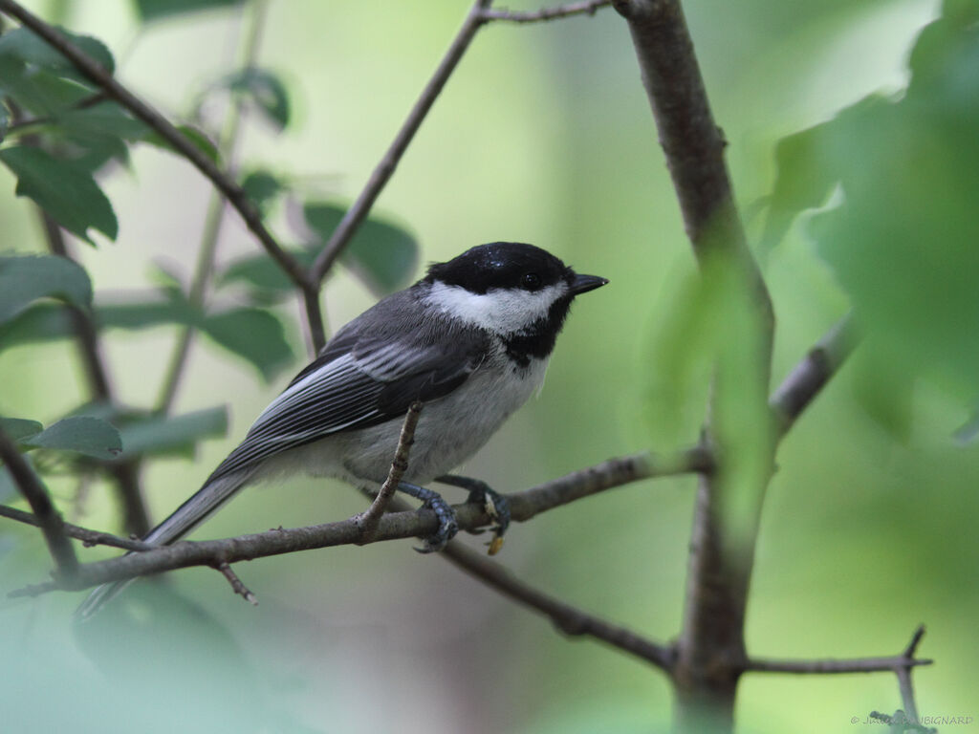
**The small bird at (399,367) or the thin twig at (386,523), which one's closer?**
The thin twig.

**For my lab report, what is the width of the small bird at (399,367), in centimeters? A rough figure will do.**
6 centimeters.

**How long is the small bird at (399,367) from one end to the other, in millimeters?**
138 millimeters.

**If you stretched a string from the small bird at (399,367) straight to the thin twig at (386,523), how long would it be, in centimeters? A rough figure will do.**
8 centimeters.

